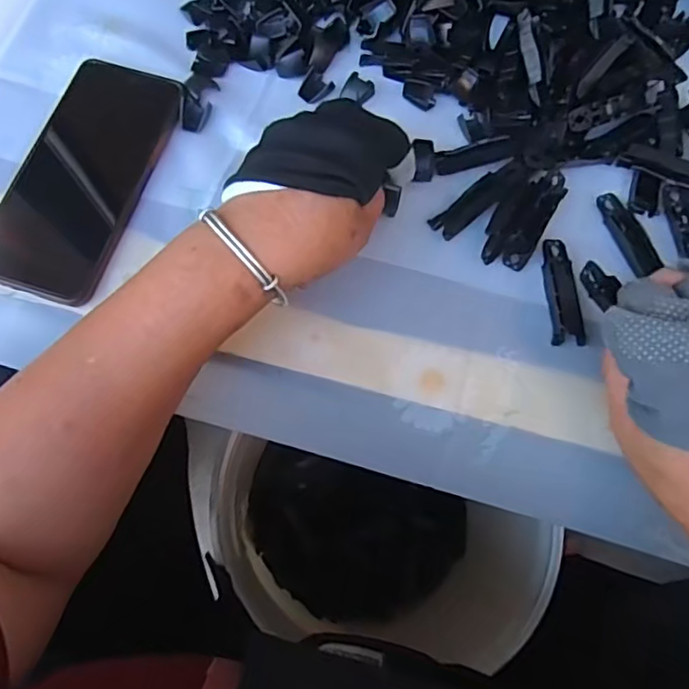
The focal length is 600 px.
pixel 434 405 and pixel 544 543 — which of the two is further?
pixel 544 543

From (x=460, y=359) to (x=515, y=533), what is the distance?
0.322 m

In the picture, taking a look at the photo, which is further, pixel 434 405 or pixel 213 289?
pixel 434 405

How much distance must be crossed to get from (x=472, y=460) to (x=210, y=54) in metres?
0.316

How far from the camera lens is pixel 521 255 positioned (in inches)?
14.52

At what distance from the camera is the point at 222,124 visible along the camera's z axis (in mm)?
390

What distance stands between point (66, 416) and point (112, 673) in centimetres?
11.1

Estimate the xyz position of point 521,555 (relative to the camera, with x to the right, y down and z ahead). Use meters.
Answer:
(0.158, 0.186, 0.582)

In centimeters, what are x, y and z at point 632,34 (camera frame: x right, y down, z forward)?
(19.0, -20.6, 38.8)

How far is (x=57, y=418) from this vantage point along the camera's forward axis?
0.914ft

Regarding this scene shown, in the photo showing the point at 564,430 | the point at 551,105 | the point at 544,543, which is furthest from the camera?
the point at 544,543

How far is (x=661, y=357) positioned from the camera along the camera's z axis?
0.285 meters

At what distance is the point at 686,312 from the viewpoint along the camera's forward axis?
29.3 cm

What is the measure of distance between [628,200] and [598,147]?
3.8 centimetres

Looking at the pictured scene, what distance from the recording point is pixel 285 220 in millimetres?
290

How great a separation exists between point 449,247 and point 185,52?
0.230 metres

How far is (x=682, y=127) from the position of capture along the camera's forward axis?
0.395 metres

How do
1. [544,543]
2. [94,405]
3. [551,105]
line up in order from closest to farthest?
[94,405] < [551,105] < [544,543]

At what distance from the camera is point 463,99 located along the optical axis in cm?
39.9

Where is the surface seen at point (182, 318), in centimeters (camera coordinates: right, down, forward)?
(-7.7, -1.4, 28.4)

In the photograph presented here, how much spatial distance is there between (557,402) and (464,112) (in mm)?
198

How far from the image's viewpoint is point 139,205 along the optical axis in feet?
1.209

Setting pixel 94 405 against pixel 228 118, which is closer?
pixel 94 405
